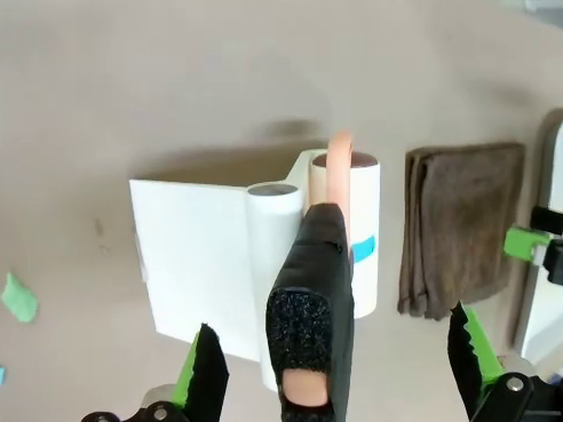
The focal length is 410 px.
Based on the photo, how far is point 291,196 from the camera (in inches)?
6.98

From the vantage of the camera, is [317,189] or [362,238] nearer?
[317,189]

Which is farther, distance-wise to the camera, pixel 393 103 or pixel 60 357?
pixel 393 103

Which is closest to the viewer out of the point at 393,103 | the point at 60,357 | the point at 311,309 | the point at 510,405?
the point at 510,405

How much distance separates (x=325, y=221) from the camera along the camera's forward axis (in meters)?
0.170

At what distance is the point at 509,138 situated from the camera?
0.386m

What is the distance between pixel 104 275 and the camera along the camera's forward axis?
0.791 ft

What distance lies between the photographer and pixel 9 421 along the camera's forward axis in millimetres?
227

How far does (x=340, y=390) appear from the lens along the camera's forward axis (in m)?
0.141

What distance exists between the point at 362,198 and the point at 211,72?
0.391 feet

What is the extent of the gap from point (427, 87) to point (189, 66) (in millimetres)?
196

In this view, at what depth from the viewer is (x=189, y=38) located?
0.230 m

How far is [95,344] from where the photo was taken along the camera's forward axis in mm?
248

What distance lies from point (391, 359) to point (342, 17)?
0.316 meters

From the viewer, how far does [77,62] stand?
0.205m

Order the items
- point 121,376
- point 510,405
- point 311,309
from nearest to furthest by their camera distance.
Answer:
point 510,405 < point 311,309 < point 121,376

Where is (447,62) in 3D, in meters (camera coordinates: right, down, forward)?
(0.142, -0.131, 0.323)

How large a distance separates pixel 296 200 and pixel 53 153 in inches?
5.66

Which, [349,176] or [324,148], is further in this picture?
[324,148]

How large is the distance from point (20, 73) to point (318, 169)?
0.586 feet

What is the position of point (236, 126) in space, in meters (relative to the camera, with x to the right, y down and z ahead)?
(-0.029, -0.053, 0.257)

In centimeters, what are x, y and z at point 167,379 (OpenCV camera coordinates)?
(-8.5, 12.1, 27.8)

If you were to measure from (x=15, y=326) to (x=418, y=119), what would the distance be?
0.335 meters
